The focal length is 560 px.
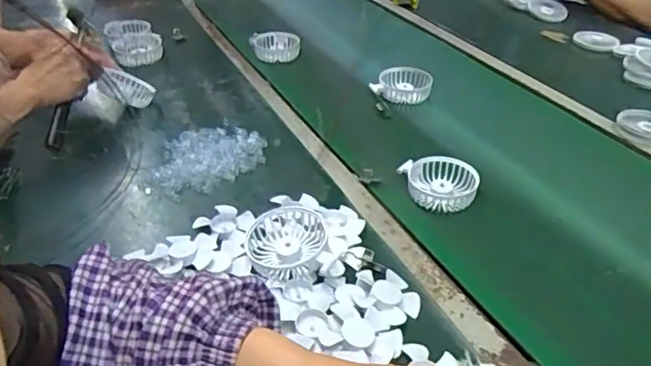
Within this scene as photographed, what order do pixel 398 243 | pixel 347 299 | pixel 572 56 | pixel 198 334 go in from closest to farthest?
pixel 198 334
pixel 347 299
pixel 398 243
pixel 572 56

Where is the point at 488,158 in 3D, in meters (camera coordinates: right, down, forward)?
(0.233, -0.034, 0.802)

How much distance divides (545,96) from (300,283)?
0.644 meters

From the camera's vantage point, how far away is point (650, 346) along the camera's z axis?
21.63 inches

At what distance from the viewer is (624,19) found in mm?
1408

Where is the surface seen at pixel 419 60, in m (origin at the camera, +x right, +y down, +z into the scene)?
(0.199, -0.259, 1.189)

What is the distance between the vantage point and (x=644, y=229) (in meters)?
0.685

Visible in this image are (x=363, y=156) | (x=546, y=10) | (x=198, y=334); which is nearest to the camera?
(x=198, y=334)

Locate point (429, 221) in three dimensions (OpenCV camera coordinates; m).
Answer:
(0.131, 0.048, 0.707)

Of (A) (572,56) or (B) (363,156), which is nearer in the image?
(B) (363,156)

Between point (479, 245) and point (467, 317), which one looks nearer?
point (467, 317)

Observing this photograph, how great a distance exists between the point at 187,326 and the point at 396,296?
0.287 m

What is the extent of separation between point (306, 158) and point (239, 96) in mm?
233

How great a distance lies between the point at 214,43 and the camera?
4.002 feet

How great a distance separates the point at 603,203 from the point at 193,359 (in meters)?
0.598

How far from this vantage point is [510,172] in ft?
2.547

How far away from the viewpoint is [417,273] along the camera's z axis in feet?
2.017

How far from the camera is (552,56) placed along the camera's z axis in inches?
48.21

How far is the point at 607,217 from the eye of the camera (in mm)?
707

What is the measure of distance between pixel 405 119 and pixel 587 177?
0.962ft

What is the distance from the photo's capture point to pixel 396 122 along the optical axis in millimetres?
923

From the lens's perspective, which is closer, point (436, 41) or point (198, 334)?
point (198, 334)

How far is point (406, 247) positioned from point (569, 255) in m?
0.190
